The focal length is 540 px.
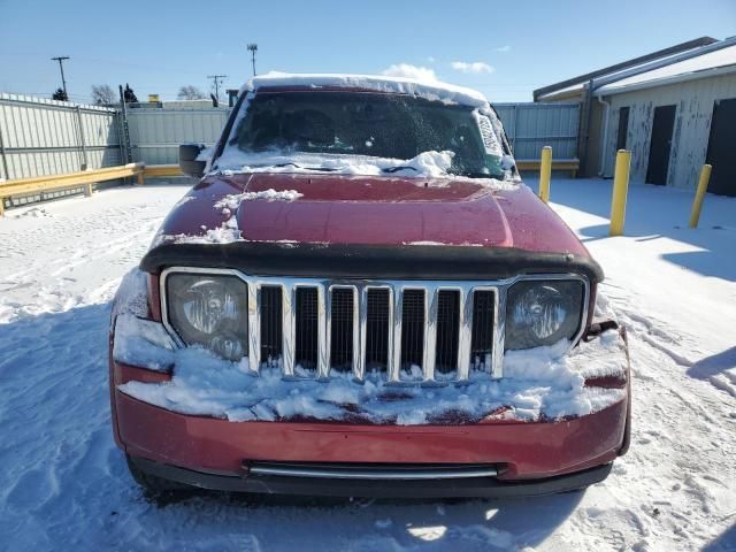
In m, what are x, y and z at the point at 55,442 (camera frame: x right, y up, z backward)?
(-1.53, -0.82, -2.66)

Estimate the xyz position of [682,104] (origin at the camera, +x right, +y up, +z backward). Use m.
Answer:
(8.52, 4.66, -14.63)

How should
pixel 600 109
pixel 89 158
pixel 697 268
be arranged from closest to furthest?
1. pixel 697 268
2. pixel 89 158
3. pixel 600 109

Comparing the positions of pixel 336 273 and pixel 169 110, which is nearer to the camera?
pixel 336 273

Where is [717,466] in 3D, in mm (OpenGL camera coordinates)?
(1629, -888, -2521)

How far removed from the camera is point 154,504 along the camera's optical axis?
2.20 m

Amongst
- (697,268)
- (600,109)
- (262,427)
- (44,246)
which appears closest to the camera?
(262,427)

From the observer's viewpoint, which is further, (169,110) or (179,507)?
(169,110)

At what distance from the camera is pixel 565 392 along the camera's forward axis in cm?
182

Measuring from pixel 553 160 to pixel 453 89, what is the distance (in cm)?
1723

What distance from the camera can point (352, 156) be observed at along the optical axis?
306 cm

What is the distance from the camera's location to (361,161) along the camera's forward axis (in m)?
3.00

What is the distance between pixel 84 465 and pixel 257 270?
4.69 ft

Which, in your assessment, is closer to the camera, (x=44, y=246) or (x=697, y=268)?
(x=697, y=268)

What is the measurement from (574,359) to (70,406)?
2.67m

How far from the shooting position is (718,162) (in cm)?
1325

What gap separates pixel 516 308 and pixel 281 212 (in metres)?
0.95

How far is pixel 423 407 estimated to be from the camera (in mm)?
1753

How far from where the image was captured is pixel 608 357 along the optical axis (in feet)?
6.31

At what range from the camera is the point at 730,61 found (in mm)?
13188

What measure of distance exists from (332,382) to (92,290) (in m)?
4.39

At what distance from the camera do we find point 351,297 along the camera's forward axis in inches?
72.6

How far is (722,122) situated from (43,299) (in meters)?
14.8
